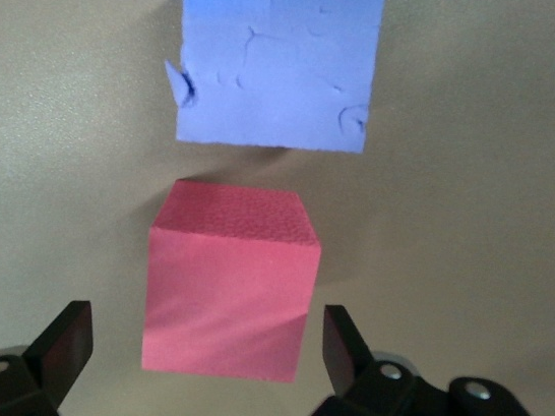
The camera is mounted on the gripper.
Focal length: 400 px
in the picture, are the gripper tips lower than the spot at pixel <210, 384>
No.
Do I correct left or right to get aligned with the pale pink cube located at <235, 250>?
Easy: right.
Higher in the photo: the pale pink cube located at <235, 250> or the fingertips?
In the photo, the pale pink cube located at <235, 250> appears higher than the fingertips.
